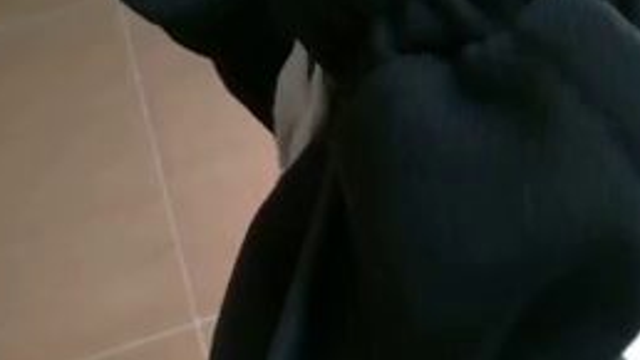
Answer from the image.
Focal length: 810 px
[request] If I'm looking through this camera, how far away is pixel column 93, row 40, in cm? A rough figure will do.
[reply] around 159 cm
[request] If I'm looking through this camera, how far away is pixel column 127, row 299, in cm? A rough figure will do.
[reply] around 126 cm
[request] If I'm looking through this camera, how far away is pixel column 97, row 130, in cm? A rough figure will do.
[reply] around 146 cm
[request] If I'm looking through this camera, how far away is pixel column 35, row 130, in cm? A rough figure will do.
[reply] around 147 cm
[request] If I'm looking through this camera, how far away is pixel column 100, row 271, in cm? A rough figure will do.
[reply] around 129 cm
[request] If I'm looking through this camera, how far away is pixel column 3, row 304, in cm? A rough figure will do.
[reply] around 127 cm
